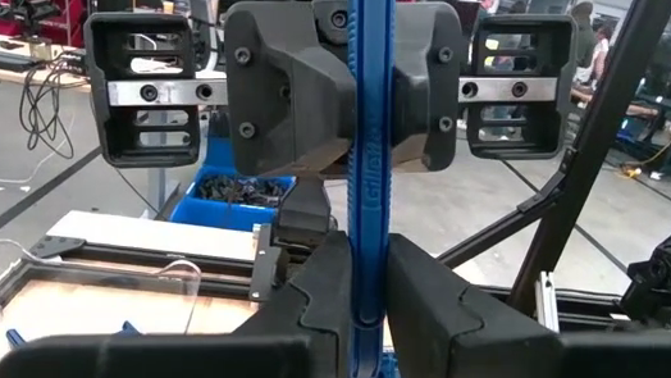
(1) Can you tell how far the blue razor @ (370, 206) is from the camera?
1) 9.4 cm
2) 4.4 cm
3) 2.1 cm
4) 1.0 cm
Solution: 1
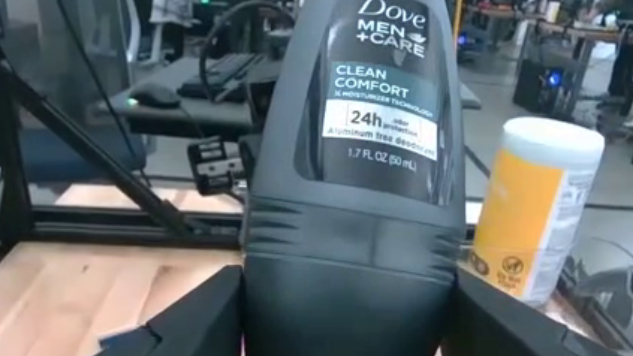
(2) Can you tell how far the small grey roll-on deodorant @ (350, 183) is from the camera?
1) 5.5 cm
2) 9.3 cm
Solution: 2
